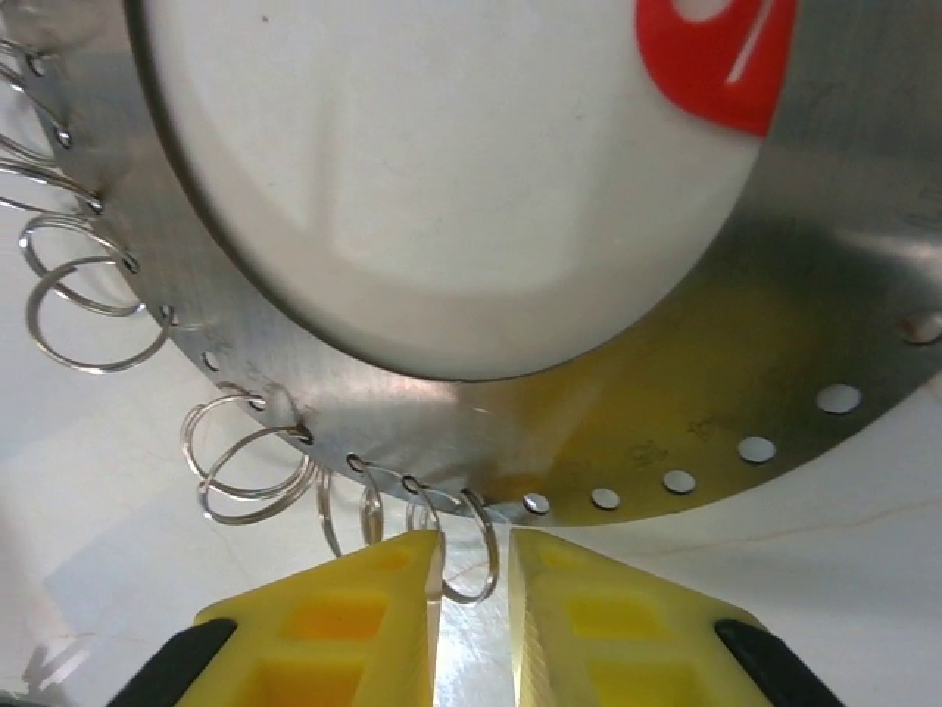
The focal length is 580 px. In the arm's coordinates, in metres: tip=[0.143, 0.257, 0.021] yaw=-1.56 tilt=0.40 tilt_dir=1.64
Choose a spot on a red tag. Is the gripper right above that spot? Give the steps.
Red tag: pixel (721, 59)
Going straight down, the gripper lands at: (488, 537)
Offset right in the image ≈ 0.023 m
Offset up in the image ≈ 0.073 m
Image right, in the arm's axes = (cos(yaw), sin(yaw)) = (cos(-1.56), sin(-1.56)) = (0.011, -1.000)
Image up, in the arm's axes = (-sin(yaw), cos(yaw)) = (1.000, 0.011)
Move = offset right × image right + offset up × image up = 0.023 × (0.011, -1.000) + 0.073 × (1.000, 0.011) = (0.073, -0.022) m
Goal = tip + move = (0.143, 0.257) + (0.073, -0.022) = (0.216, 0.235) m
Length of the move = √(0.073² + (-0.022)²) = 0.076 m
Lined up (within 0.02 m)? 0.076 ≥ 0.02, so no
